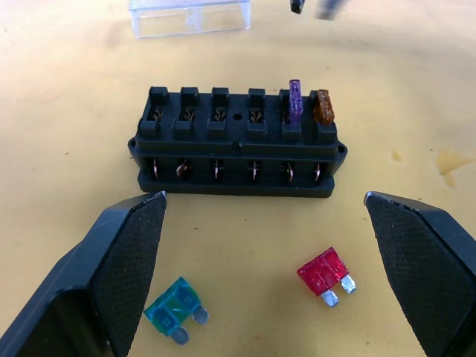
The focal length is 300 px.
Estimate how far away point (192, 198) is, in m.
0.15
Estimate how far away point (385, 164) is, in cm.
15.9
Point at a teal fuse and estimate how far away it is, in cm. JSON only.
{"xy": [175, 308], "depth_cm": 11.3}
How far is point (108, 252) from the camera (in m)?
0.06
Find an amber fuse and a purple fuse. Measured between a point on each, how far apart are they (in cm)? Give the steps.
Amber fuse: pixel (323, 108), depth ≈ 13.5 cm
Purple fuse: pixel (295, 99), depth ≈ 13.5 cm
Offset in the image plane ≈ 1.4 cm
Depth offset = 13.5 − 13.5 = 0.0 cm
Total distance = √(offset in the image plane² + depth offset²) = √(1.4² + 0.0²) = 1.4 cm
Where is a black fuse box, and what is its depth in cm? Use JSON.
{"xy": [234, 145], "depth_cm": 13.7}
